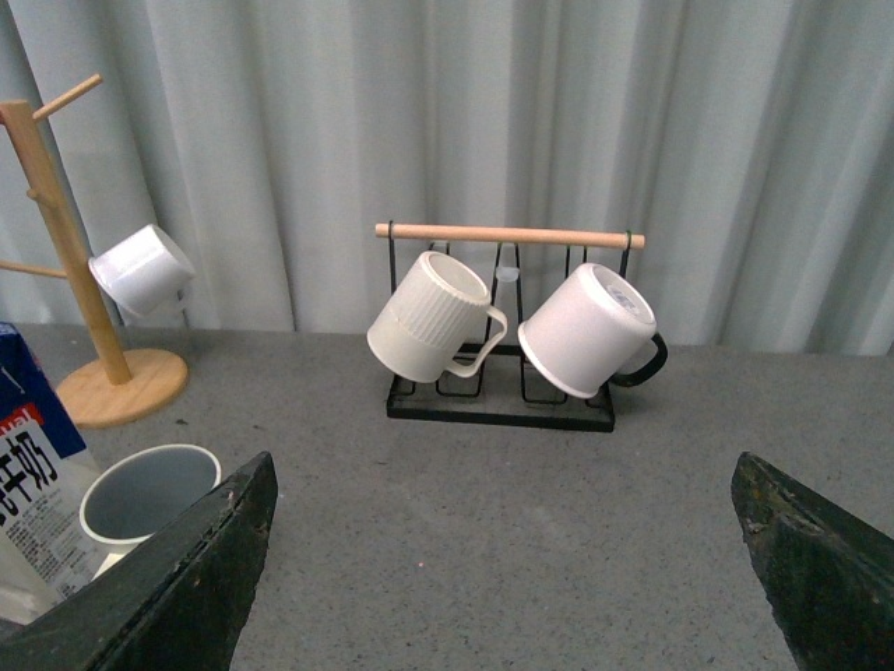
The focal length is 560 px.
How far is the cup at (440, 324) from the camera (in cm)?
51.4
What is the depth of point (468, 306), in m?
0.476
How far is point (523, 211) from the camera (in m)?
0.634
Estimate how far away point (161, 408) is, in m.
0.571
